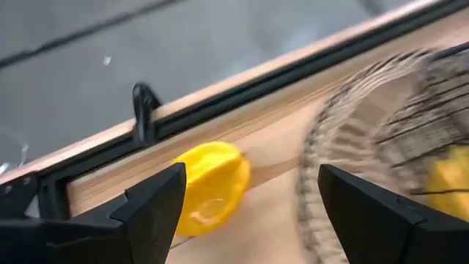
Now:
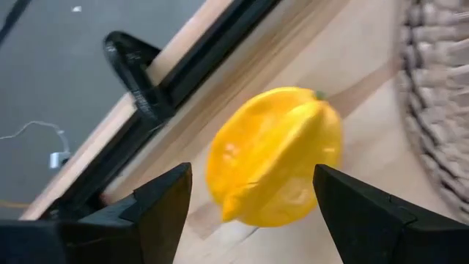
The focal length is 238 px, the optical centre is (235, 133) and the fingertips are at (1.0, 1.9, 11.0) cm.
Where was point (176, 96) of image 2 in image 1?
[161, 132]
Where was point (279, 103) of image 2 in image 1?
[219, 151]
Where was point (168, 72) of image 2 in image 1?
[161, 118]
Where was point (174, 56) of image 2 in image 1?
[168, 110]
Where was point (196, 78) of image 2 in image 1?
[177, 127]
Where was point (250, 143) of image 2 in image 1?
[193, 165]
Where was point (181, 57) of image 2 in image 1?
[172, 113]
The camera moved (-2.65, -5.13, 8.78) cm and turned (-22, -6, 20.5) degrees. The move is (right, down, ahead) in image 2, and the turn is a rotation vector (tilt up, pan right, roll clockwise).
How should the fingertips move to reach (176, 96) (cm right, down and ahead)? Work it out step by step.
Same point in image 1: (161, 132)
Lens distortion: small
Corrected for the turn = (161, 132) rotated by (22, 6, -20.5) degrees = (172, 63)
Shift in y = 63 − 96 = -33 px
Pixels from centre = 63 − 133 = -70 px
Depth = (focal length × move down − pixels from centre × move ahead) / shift = (238 × (-5.13) − (-70) × 8.78) / (-33) = (-1220.94 − (-614.6)) / (-33) = -606.34 / (-33) = 18.4 cm
Right of the camera = (x − centre x) × depth / focal length = (176 − 235) × 18.4 / 238 = -4.6 cm
Down from the camera = (y − centre y) × depth / focal length = (96 − 133) × 18.4 / 238 = -2.9 cm
From the fingertips = (right, down, depth) − fingertips = (-4.6, -2.9, 18.4) − (1.0, 1.9, 11.0) = (-5.6, -4.8, 7.4) cm
Would the fingertips close on that exact spot? no
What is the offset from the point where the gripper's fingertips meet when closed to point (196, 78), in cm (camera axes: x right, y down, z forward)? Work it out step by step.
Same point in image 1: (177, 127)
Lens distortion: small
Corrected for the turn = (177, 127) rotated by (22, 6, -20.5) degrees = (184, 51)
Shift in y = 51 − 78 = -27 px
Pixels from centre = 51 − 133 = -82 px
Depth = (focal length × move down − pixels from centre × move ahead) / shift = (238 × (-5.13) − (-82) × 8.78) / (-27) = (-1220.94 − (-719.96)) / (-27) = -500.98 / (-27) = 18.6 cm
Right of the camera = (x − centre x) × depth / focal length = (196 − 235) × 18.6 / 238 = -3.0 cm
Down from the camera = (y − centre y) × depth / focal length = (78 − 133) × 18.6 / 238 = -4.3 cm
From the fingertips = (right, down, depth) − fingertips = (-3.0, -4.3, 18.6) − (1.0, 1.9, 11.0) = (-4.0, -6.2, 7.6) cm
Would the fingertips close on that exact spot? no
